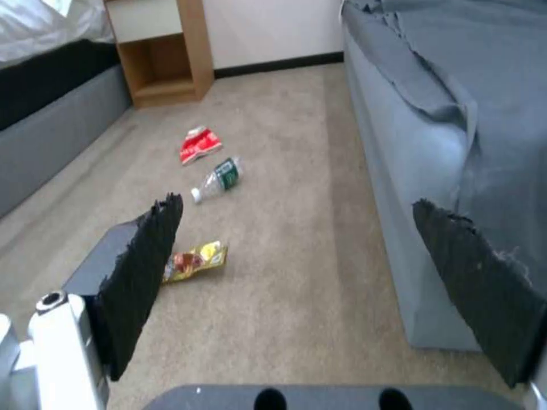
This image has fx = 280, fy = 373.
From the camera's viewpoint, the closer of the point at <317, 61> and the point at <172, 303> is the point at <172, 303>.
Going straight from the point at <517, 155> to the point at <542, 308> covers 27.2cm.
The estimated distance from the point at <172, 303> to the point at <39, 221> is 65.1cm.
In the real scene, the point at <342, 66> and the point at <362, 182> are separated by 99.9cm, point to point.
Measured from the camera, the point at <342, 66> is 164.4cm away.
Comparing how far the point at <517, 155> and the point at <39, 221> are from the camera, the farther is the point at <39, 221>.
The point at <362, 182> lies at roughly 83.5cm from the camera.
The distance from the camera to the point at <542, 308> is 6.8cm.
